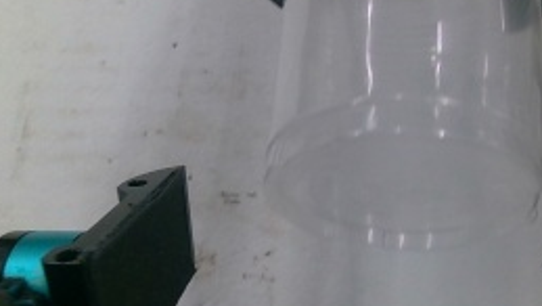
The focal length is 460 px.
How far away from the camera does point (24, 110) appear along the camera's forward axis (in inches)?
9.12

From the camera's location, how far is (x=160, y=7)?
0.807 feet

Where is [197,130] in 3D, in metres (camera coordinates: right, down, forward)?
(-0.034, -0.010, 0.222)

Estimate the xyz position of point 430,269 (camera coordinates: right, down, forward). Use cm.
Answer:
(7.1, 5.2, 19.4)

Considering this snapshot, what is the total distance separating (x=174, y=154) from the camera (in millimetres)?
220

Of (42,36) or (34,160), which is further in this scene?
(42,36)

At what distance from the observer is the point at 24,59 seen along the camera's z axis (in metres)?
0.240

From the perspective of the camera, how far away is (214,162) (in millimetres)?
217

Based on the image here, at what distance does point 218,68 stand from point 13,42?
0.101 metres

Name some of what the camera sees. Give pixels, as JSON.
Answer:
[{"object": "clear plastic cup", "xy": [409, 124]}]

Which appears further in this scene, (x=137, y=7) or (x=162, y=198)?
(x=137, y=7)

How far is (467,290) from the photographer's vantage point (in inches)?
7.46

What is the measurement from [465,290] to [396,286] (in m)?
0.031

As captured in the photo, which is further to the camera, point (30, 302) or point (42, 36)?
point (42, 36)

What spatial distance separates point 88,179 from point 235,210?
68mm

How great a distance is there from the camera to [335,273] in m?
0.196

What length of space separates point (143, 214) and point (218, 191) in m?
0.122

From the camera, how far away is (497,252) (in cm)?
19.4
